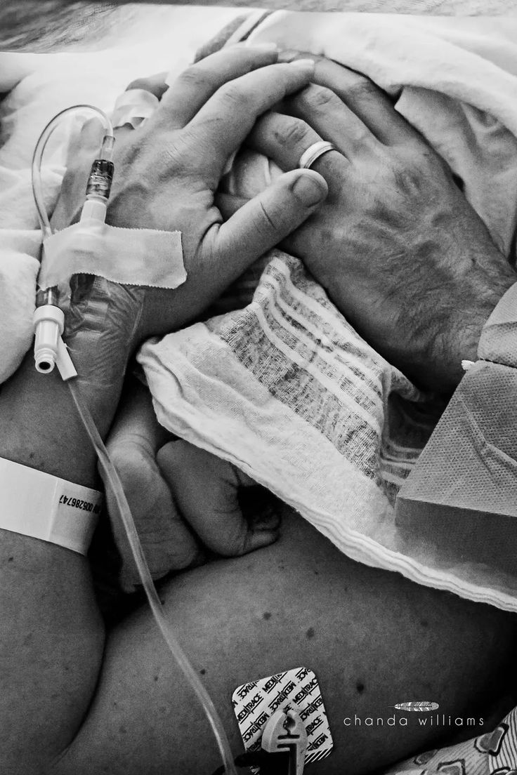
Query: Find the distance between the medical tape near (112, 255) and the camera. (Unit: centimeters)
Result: It's roughly 47.2 cm from the lens.
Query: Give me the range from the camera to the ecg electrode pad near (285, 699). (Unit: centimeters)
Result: Approximately 44.2 cm.
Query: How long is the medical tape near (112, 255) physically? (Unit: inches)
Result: Looks like 2.5 in.
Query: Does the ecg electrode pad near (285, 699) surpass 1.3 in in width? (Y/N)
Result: Y
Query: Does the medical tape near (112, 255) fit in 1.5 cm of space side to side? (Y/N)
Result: N
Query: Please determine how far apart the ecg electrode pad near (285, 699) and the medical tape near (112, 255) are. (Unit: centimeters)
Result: About 21.5 cm.
